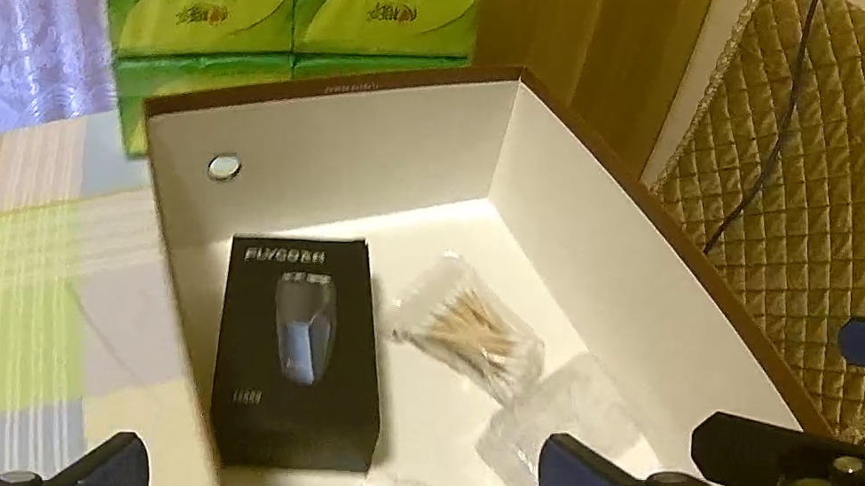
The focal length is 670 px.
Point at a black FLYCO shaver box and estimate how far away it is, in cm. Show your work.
Location: (297, 364)
Endpoints: (217, 351), (376, 356)
Size in pixels = sqrt((376 - 217)^2 + (356 - 351)^2) = 159 px
Physical size: about 7.9 cm
Distance from the camera = focal length * physical size / size in pixels = 670 * 7.9 / 159 = 33.3 cm
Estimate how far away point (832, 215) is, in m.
0.56
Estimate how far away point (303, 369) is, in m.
0.32
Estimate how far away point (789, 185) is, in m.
0.61
